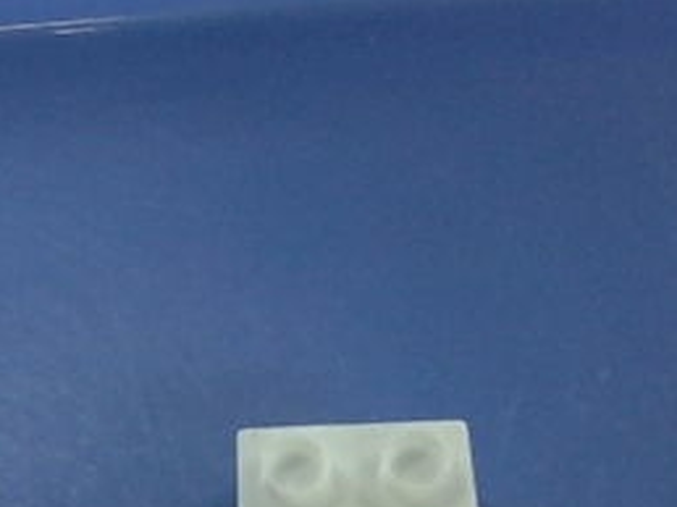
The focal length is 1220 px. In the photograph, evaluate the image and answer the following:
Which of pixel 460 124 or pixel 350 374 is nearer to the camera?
pixel 350 374

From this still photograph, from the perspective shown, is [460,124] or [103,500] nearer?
[103,500]

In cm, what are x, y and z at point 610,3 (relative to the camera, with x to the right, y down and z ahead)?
(5.3, -4.9, 24.9)

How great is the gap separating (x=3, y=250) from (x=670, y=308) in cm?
11.3

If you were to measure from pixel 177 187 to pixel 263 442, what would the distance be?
67mm

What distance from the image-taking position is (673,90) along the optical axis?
0.772 ft

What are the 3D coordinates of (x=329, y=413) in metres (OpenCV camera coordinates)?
(-0.001, 0.025, 0.192)

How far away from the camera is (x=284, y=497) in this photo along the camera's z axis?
16.0 cm

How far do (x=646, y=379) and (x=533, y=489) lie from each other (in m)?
0.028

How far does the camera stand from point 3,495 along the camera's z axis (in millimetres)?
181

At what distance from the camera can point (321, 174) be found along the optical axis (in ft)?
0.725

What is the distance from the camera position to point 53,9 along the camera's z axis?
0.786ft

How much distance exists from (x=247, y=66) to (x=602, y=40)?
68 mm

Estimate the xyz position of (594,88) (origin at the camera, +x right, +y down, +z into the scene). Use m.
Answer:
(0.048, -0.031, 0.235)

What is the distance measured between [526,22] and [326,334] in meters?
0.083

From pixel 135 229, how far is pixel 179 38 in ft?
0.156

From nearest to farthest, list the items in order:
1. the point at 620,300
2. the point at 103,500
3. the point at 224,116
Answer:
the point at 103,500
the point at 620,300
the point at 224,116

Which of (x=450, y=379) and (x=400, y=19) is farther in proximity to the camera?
(x=400, y=19)

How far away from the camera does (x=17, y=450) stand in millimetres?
186

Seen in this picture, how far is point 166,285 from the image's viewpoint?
0.206 m

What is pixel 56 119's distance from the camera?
8.94 inches

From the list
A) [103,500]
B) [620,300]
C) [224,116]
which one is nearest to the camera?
[103,500]

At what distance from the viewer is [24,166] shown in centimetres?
22.0
